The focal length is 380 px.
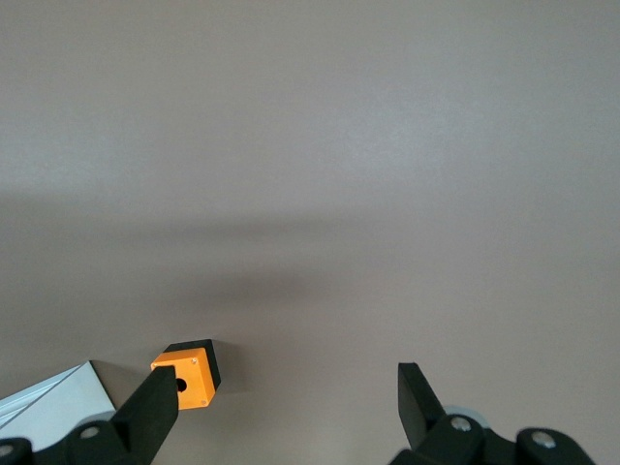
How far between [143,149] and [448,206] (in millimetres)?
451

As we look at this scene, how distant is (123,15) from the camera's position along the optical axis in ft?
1.709

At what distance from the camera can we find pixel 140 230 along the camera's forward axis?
22.50 inches

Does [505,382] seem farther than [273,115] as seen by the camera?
Yes

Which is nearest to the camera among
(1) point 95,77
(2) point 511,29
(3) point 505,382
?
(2) point 511,29

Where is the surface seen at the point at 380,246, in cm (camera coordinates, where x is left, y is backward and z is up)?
(-10.0, -55.1, -1.8)

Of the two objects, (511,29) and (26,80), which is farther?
(26,80)

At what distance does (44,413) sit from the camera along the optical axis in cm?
49.5

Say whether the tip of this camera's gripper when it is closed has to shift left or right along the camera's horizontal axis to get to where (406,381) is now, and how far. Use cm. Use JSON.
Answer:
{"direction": "right", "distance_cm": 4.5}

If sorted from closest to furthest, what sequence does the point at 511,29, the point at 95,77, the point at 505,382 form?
the point at 511,29 → the point at 95,77 → the point at 505,382

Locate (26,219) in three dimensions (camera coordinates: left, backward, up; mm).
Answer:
(446, -580, 23)

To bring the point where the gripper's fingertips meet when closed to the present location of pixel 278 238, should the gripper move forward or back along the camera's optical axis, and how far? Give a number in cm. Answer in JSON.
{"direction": "forward", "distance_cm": 39.6}

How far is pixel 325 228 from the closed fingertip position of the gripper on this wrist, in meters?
0.395

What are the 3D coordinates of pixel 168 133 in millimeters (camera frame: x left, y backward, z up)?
(210, -545, 147)

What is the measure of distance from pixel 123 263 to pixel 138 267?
0.024m

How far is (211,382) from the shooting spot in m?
0.567

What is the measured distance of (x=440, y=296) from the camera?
0.558 meters

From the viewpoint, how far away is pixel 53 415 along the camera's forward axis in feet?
1.666

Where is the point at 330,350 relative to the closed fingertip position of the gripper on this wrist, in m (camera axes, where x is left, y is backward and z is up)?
(-0.040, -0.419, -0.121)

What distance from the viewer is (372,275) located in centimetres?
55.9

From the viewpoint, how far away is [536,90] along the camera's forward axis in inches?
19.74

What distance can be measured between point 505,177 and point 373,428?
43.6cm

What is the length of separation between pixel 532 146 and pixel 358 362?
1.319 feet

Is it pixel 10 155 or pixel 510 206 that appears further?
pixel 10 155

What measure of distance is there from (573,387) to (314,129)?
55.3 cm

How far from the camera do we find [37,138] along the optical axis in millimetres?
558

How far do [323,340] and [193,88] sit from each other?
1.376ft
